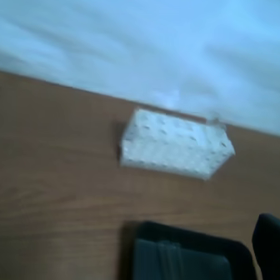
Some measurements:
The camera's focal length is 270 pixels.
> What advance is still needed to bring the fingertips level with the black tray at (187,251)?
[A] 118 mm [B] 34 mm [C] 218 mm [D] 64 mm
C
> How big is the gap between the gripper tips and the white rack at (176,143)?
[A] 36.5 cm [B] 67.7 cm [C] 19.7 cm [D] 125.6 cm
A
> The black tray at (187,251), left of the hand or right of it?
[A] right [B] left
A
